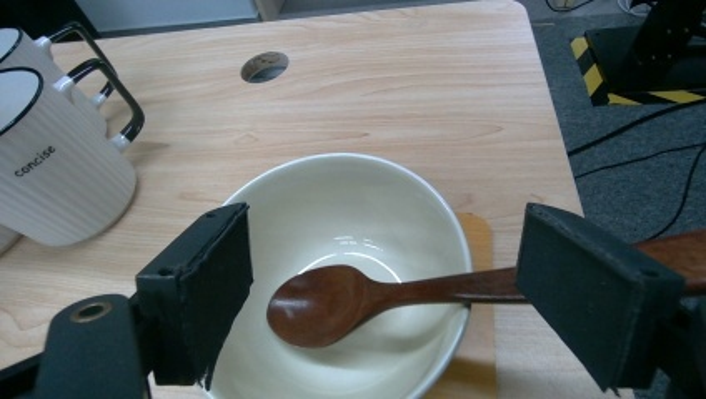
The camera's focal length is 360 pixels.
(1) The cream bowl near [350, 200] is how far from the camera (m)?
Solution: 0.193
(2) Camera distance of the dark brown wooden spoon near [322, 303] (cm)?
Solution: 15.9
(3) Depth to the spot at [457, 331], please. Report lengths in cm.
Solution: 12.4
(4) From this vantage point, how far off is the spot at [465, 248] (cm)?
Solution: 13.9
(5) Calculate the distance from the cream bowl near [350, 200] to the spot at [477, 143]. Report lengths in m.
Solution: 0.116
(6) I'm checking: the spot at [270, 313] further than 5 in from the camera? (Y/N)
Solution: Y
